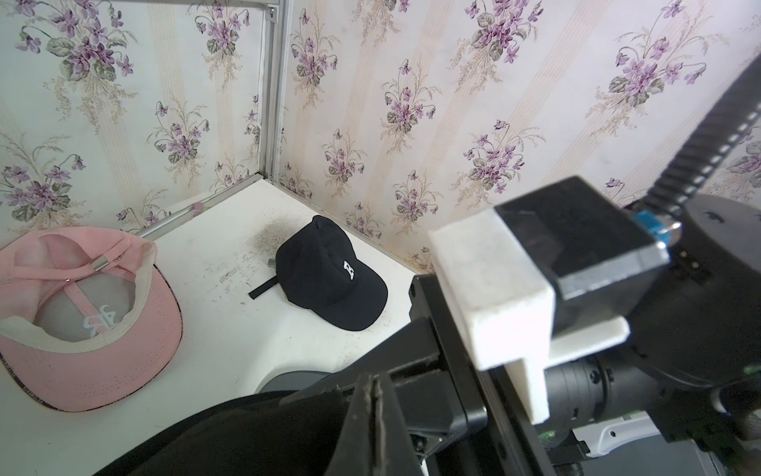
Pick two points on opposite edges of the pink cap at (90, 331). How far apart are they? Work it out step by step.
True size ≈ 26.3 cm
Edge pixels: (90, 227), (90, 409)
Apparent size = 409 - 227 = 182 px
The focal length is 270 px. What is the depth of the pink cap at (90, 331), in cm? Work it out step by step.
Depth = focal length × true size / apparent size = 270 × 26.3 / 182 = 39.0 cm
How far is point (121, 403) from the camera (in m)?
0.350
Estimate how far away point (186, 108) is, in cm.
51.0
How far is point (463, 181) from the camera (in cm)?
61.1
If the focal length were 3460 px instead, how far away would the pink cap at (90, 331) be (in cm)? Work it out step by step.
Depth = focal length × true size / apparent size = 3460 × 26.3 / 182 = 500.0 cm
